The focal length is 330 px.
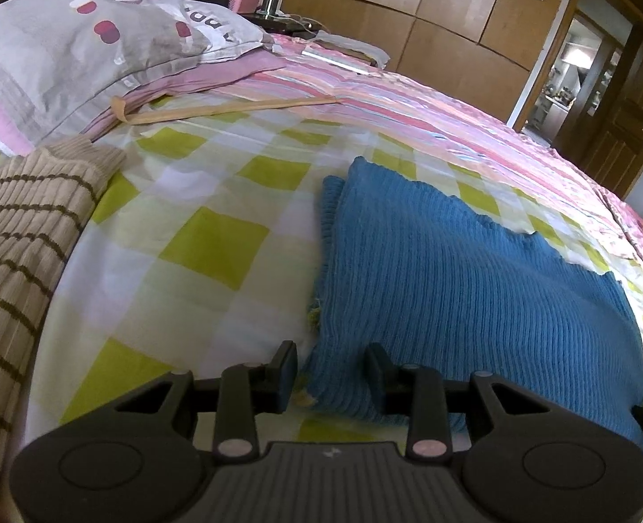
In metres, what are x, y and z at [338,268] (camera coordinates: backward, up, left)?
(-0.180, -0.004, -0.009)

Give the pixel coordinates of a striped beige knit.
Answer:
(22, 240)

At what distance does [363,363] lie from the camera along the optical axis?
0.146 meters

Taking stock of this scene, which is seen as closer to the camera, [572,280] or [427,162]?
[572,280]

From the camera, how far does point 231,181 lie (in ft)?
0.861

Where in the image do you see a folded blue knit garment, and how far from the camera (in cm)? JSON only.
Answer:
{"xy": [462, 285], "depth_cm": 19.0}

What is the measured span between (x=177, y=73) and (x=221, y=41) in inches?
5.66

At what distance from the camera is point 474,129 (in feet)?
2.314

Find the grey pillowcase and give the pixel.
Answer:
(85, 49)

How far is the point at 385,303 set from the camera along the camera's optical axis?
17.1 centimetres

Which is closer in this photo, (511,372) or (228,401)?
(228,401)

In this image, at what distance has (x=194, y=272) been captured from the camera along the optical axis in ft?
0.607

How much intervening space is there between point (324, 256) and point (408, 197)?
0.098 metres

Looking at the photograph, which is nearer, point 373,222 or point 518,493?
point 518,493

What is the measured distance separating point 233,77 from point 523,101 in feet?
7.756

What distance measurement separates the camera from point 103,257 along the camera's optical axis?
0.175 m

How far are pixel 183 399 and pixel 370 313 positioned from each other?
0.108 m

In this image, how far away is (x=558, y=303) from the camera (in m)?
0.197

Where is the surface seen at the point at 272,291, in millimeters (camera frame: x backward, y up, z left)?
(-190, -17, 28)

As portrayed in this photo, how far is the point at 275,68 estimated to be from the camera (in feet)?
2.101
